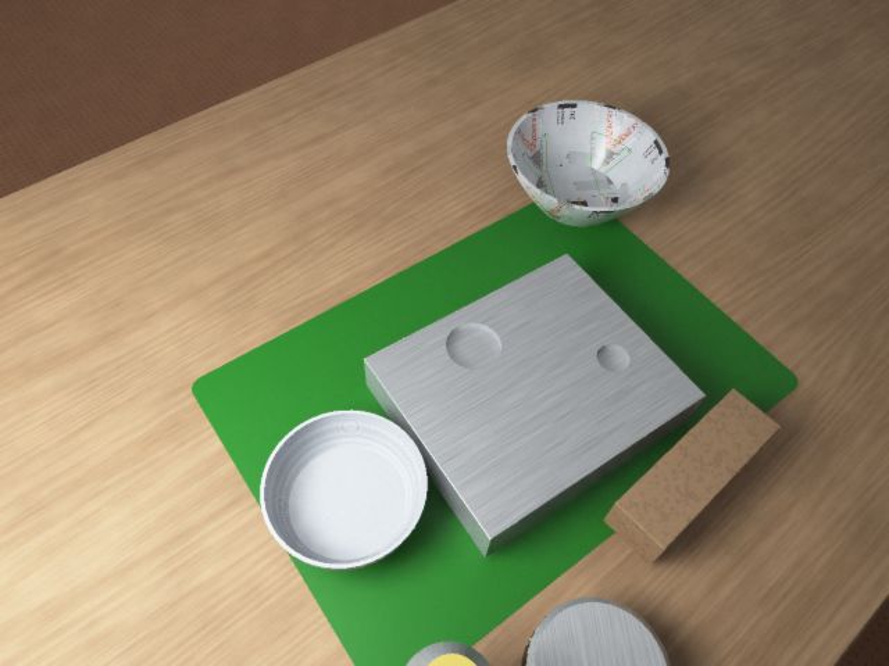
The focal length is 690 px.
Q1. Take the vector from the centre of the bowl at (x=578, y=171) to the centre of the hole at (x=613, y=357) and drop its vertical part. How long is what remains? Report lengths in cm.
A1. 20.7cm

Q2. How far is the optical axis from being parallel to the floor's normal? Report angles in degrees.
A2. 34 degrees

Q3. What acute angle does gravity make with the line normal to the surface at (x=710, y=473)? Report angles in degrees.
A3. 0 degrees

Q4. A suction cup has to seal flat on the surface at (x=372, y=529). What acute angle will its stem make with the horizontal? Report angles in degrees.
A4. 90 degrees

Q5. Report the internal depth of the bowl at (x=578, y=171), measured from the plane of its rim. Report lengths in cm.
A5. 4.9cm

